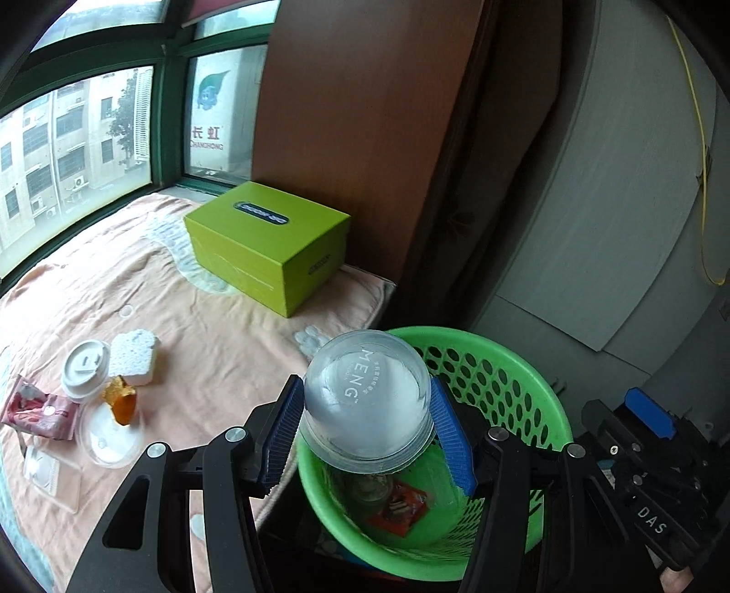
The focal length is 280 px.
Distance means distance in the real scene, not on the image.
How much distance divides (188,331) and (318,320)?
16.7 cm

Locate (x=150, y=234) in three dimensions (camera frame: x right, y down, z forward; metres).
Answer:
(-0.431, -0.153, 0.430)

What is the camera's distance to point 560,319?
22.47 inches

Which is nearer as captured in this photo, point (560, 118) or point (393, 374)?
point (393, 374)

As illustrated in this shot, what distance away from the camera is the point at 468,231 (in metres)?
0.647

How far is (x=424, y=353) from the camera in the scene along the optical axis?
13.21 inches

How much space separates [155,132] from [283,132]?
0.530 meters

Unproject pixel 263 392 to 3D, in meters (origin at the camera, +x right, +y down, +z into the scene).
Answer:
(-0.101, 0.082, 0.262)

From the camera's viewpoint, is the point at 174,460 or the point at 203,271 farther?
the point at 203,271

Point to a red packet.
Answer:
[39, 410]

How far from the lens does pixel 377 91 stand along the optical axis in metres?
0.276

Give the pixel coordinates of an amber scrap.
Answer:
[121,401]

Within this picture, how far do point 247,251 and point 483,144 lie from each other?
1.801ft

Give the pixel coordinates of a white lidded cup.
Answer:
(85, 370)

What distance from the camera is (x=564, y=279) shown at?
517 millimetres

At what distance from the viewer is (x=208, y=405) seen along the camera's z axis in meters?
0.236

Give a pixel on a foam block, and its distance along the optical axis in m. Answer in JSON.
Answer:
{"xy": [134, 357], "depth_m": 0.223}

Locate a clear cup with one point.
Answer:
(367, 401)

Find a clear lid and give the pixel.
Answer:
(109, 440)

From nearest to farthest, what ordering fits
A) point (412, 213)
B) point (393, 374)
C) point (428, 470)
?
point (393, 374) → point (412, 213) → point (428, 470)

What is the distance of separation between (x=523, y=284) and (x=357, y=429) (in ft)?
1.952

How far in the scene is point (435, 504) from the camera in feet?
1.152

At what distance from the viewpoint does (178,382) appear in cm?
24.5
